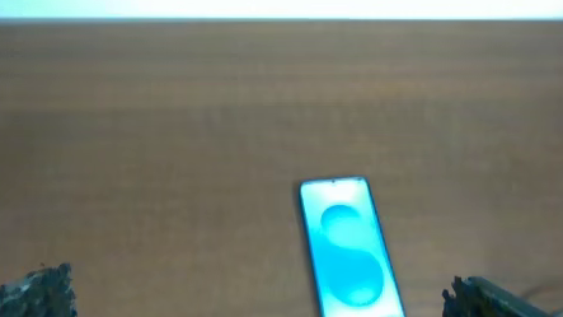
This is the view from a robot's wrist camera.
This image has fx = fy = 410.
Input: how far sideways is the phone at x=357, y=288 from the tool tip
In mm, please. Answer in JSON. Use signs: + is left.
Output: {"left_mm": -83}
Input: What is the distance between the camera and the phone at x=357, y=288? In mm, please. Answer in JSON.
Output: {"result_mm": 386}
